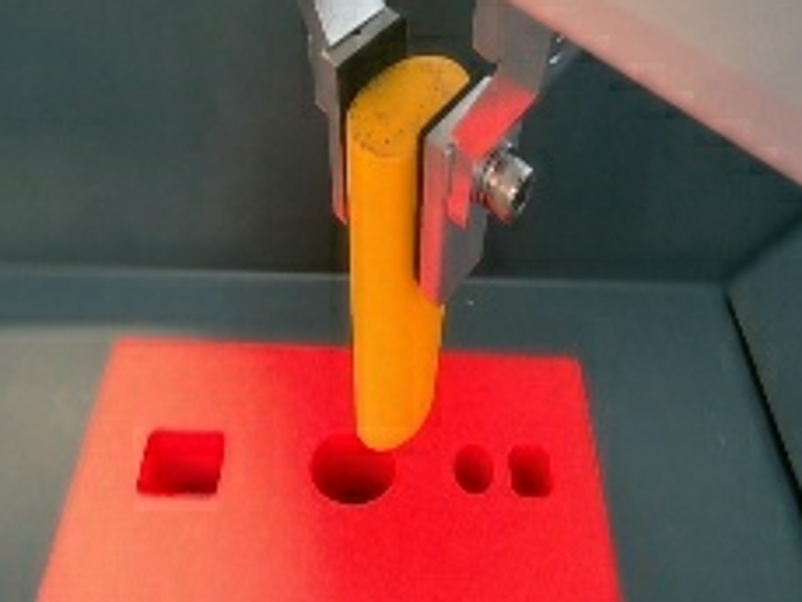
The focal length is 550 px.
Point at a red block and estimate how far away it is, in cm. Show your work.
Location: (229, 544)
Endpoints: (50, 565), (611, 565)
Size in pixels = 611 − 50 = 561 px
Physical size ≈ 22.5 cm
Distance from the camera = focal length × physical size / size in pixels = 550 × 22.5 / 561 = 22.1 cm
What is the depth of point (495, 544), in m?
0.223
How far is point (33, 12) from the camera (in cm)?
27.8
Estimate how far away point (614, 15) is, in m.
0.066
